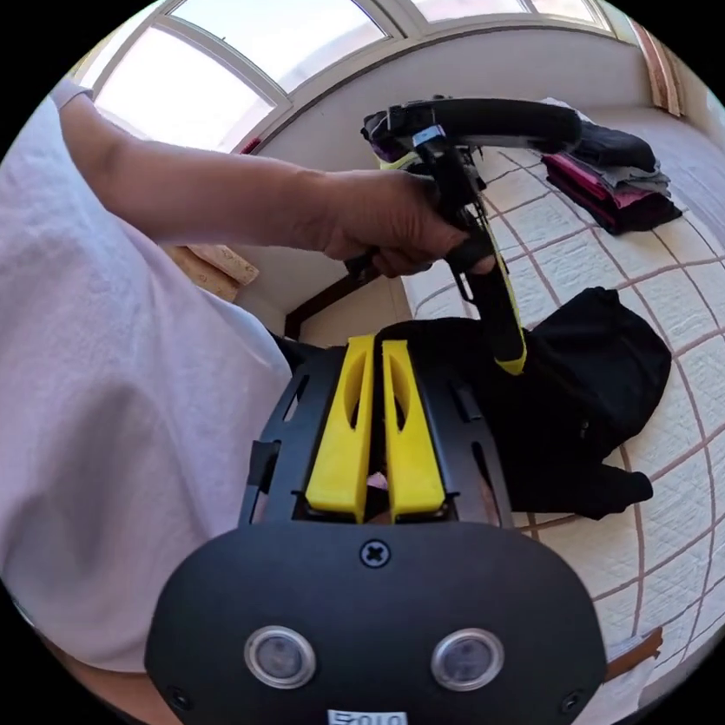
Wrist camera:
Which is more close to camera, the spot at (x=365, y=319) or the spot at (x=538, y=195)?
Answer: The spot at (x=538, y=195)
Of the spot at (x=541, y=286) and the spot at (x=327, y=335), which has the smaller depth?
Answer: The spot at (x=541, y=286)
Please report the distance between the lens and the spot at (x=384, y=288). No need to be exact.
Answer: ~5 ft
